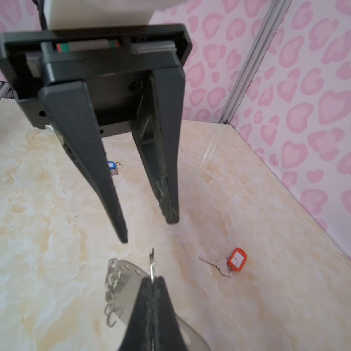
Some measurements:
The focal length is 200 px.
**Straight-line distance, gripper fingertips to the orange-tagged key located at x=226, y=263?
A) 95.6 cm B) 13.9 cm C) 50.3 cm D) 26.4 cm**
D) 26.4 cm

